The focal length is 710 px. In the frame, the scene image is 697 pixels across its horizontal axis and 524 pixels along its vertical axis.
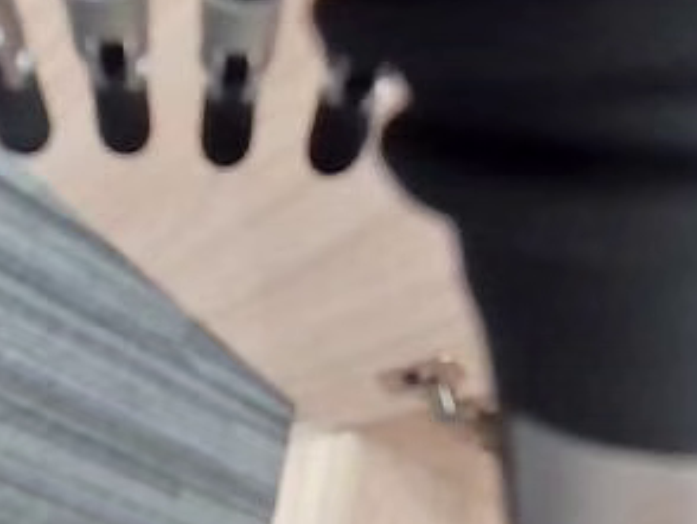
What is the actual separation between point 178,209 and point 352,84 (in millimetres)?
315

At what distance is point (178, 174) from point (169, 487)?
0.230 metres

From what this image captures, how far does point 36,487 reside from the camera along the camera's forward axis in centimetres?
41.5

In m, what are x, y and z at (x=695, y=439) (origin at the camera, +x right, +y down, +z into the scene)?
(0.025, 0.013, 0.058)

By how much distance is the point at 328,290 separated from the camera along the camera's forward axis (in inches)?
16.48

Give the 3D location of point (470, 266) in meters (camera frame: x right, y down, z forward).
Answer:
(0.010, 0.000, 0.062)

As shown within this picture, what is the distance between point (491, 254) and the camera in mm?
59

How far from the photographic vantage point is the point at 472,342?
41.7 centimetres

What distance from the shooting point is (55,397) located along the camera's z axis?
0.443 metres

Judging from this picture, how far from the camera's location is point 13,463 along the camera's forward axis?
0.410m

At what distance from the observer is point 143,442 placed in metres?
0.478

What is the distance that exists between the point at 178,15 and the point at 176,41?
13 millimetres

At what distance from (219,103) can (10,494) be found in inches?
14.33

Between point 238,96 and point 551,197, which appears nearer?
point 551,197

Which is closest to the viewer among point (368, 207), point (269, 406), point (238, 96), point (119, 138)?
point (238, 96)

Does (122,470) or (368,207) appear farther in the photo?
(122,470)

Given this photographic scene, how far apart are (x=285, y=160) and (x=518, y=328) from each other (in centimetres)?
30.5

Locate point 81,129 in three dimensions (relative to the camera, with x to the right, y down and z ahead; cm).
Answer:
(-14.8, -7.5, 38.4)

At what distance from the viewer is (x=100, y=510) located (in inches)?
17.33

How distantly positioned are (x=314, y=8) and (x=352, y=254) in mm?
330

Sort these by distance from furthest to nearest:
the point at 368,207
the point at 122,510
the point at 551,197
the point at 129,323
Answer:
the point at 129,323 > the point at 122,510 > the point at 368,207 > the point at 551,197

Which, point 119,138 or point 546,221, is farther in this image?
point 119,138

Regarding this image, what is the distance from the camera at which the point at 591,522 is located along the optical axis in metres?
0.066
